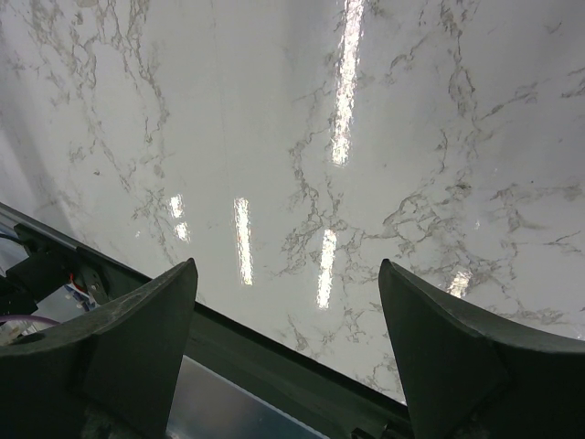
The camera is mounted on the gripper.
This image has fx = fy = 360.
the spot at (556, 134) range from camera = 16 centimetres.
distance camera to the spot at (99, 314) = 9 centimetres.
distance camera to the spot at (371, 40) = 18 centimetres.
the spot at (176, 271) depth (from camera) = 13 centimetres.
depth to the spot at (99, 71) = 29 centimetres.
farther of the spot at (221, 418) and the spot at (355, 227) = The spot at (221, 418).
